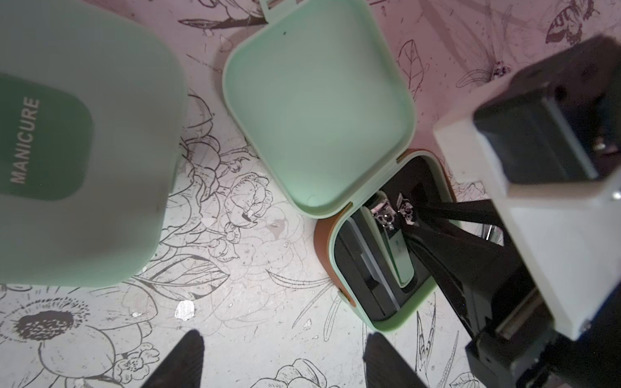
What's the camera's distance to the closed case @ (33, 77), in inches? ~3.6 inches
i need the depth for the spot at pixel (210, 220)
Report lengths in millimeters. ~158 millimeters
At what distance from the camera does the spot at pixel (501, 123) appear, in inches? ~3.8 inches
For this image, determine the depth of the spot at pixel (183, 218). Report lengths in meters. ~0.151 meters
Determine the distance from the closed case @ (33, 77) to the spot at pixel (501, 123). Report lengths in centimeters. ~16.3 centimeters
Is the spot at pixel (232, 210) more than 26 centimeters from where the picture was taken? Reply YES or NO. NO
